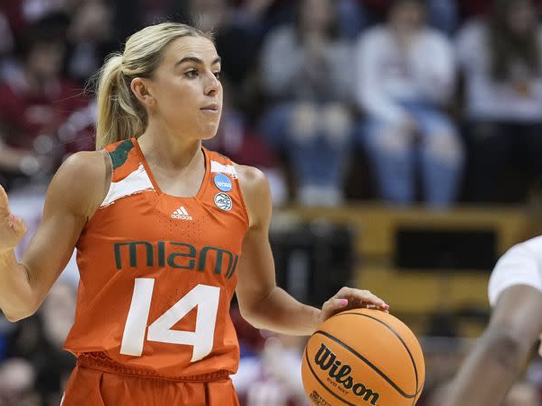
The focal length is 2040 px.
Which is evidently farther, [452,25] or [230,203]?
[452,25]

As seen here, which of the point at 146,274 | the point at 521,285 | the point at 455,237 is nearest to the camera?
the point at 521,285

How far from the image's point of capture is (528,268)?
16.8 ft

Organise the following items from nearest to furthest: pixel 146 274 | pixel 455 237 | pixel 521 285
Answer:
pixel 521 285, pixel 146 274, pixel 455 237

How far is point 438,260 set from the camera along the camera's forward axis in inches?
707

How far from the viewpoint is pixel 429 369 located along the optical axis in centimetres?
1480

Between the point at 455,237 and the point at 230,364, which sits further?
the point at 455,237

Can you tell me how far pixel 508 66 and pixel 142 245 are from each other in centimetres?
1338

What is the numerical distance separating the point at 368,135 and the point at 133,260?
12.6 meters

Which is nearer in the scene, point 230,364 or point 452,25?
point 230,364

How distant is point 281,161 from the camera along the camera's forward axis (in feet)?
63.4

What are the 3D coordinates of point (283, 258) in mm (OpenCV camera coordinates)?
(101, 444, 16362)

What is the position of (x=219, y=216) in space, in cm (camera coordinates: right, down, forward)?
(-17, 4, 673)

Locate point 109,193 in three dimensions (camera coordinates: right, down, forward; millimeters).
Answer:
(-519, -30, 6525)

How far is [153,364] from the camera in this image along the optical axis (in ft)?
20.8

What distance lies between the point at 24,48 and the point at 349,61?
3.11 meters

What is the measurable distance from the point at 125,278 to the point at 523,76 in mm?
13429

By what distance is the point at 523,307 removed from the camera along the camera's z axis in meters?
4.91

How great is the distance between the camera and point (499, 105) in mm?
19653

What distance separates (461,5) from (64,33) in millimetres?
4476

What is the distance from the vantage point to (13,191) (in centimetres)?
1646

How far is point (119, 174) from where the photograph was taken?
6.59 meters

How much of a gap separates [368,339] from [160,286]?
691mm
